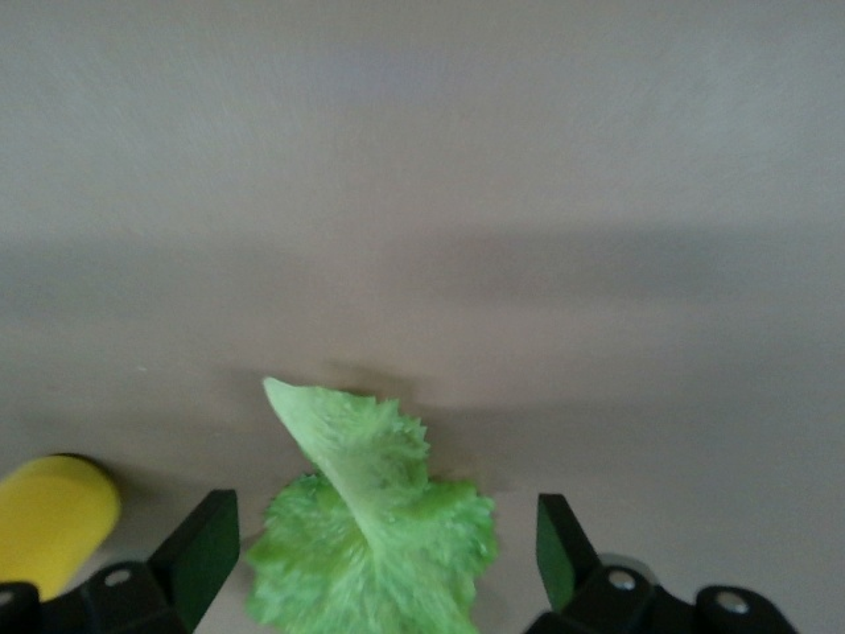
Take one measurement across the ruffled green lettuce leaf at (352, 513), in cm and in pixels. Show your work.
True size: about 10.9 cm
Edges: (269, 505), (494, 527)
Apparent size = sqrt((494 - 269)^2 + (527 - 505)^2) = 226 px
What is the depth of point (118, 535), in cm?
24.9
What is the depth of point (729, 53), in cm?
20.2
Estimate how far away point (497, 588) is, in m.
0.266
